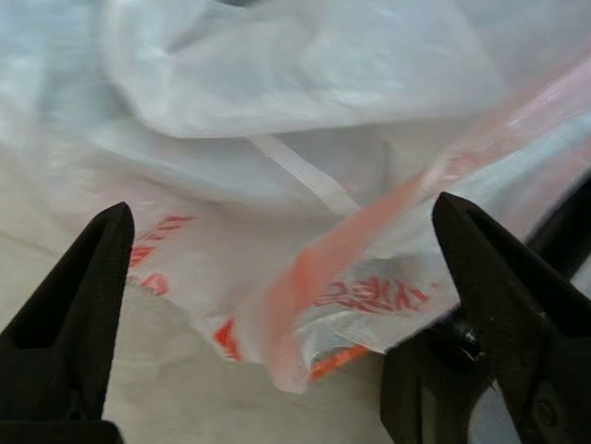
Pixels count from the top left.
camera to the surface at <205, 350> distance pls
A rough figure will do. Approximately 50 cm.
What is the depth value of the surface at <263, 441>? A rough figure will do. Approximately 55 cm.
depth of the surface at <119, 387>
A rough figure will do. Approximately 47 cm.
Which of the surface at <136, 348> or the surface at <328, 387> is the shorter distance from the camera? The surface at <136, 348>.
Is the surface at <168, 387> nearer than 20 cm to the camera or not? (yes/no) No.
